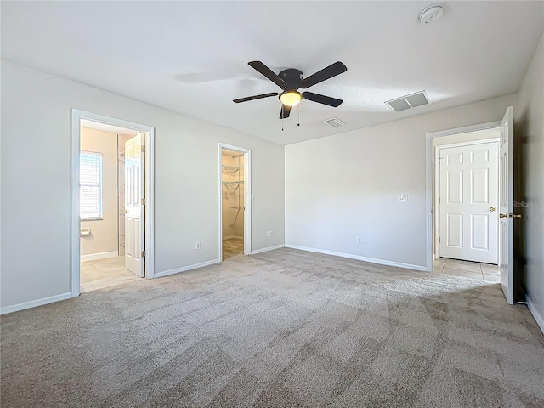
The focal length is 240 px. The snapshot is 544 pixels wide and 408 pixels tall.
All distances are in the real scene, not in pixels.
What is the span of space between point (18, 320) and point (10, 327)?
0.16 m

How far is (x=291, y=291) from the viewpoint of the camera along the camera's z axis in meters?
2.96

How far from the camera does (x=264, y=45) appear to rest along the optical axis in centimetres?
209

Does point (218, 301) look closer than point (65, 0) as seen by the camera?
No

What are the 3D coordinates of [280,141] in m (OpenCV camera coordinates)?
(0.19, -1.44, 5.44)

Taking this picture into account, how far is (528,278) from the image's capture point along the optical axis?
2547mm

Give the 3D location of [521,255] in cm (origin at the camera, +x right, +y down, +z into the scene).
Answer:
(300, 62, 283)

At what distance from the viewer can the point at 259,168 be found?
17.1 feet

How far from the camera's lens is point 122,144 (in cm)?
513

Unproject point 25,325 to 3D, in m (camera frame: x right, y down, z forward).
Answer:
(-2.22, 1.10, 2.12)

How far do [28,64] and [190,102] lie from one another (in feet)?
5.33

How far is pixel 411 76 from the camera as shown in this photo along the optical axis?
264 cm

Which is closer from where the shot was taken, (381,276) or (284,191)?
(381,276)

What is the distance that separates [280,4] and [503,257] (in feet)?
11.6

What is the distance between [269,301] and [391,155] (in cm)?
327

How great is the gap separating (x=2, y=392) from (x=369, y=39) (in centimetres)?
355

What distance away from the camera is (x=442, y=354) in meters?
1.72

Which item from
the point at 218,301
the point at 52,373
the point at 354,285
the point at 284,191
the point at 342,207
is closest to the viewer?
the point at 52,373

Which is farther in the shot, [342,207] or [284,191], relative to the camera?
[284,191]

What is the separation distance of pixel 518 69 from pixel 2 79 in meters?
5.28

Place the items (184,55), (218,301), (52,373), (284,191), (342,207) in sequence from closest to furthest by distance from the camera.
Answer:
(52,373) → (184,55) → (218,301) → (342,207) → (284,191)

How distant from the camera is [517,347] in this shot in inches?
70.7

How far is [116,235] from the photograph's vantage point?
16.5 feet
